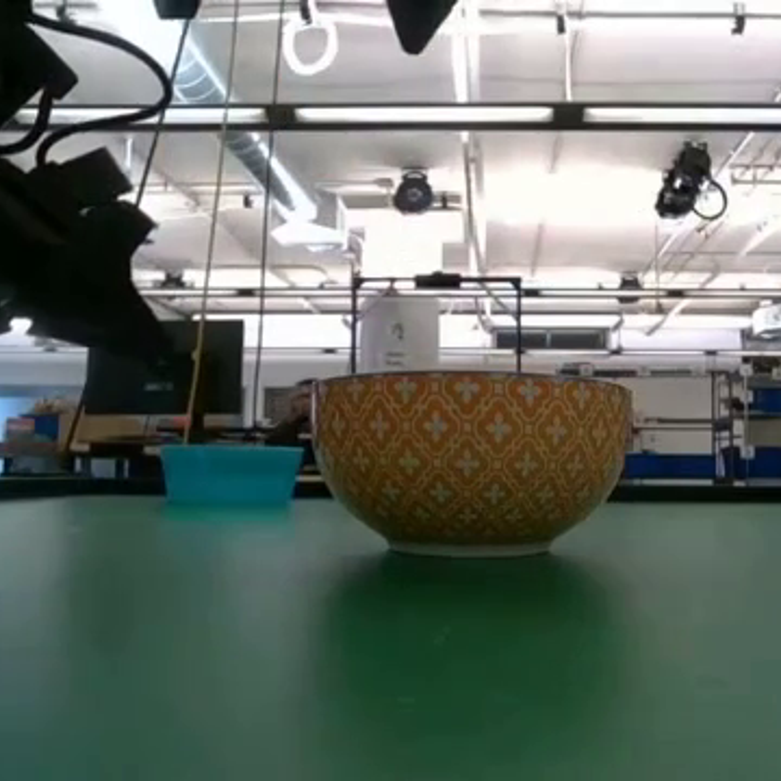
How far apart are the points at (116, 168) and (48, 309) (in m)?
0.104
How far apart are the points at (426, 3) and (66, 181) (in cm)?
33.6
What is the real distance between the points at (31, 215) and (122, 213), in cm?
7.2
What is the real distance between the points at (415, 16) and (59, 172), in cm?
33.0
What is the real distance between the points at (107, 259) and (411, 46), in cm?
25.2
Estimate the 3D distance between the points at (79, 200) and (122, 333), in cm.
8.6
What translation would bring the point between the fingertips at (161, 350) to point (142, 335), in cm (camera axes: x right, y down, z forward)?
0.3, -0.8, -3.5
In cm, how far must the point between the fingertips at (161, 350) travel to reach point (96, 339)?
4.1
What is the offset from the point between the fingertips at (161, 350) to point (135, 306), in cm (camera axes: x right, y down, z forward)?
0.1, -2.6, -4.0
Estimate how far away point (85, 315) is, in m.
0.429
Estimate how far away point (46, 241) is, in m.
0.426
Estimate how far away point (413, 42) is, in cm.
22.1
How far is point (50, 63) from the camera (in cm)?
40.6
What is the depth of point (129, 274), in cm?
45.2
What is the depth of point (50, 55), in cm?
40.2
